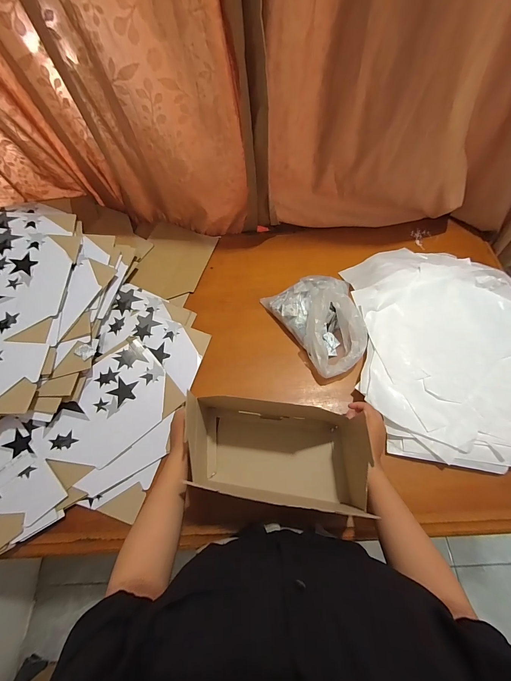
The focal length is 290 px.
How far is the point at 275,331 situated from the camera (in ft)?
2.35

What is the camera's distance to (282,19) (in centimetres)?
45.3

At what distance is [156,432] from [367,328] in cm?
52.3

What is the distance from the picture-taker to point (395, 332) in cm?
66.4

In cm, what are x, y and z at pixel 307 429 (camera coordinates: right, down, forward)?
(11.0, 18.8, 60.9)

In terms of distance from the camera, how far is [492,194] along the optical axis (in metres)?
0.72

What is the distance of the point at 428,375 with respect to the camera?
2.013ft

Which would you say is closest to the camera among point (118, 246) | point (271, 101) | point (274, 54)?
point (274, 54)

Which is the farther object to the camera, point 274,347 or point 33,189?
point 33,189

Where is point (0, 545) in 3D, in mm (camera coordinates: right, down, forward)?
(-462, 374, 525)

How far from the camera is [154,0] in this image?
429 mm

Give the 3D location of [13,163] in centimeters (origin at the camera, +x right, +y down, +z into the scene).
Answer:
(-61.3, -44.7, 73.0)

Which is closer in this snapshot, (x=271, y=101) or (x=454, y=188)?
(x=271, y=101)

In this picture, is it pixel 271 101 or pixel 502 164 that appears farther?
pixel 502 164

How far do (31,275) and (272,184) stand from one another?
60.4 centimetres

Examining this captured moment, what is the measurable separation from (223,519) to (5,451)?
0.45 m

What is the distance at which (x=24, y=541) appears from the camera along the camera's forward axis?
54.0cm

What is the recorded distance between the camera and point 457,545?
1.16m

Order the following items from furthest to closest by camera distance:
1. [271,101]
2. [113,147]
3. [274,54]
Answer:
[113,147] > [271,101] > [274,54]

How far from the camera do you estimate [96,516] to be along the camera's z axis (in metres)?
0.56

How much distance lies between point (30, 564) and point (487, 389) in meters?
1.65

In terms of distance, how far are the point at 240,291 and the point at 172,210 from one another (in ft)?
0.99

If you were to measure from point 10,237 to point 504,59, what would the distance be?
1059mm
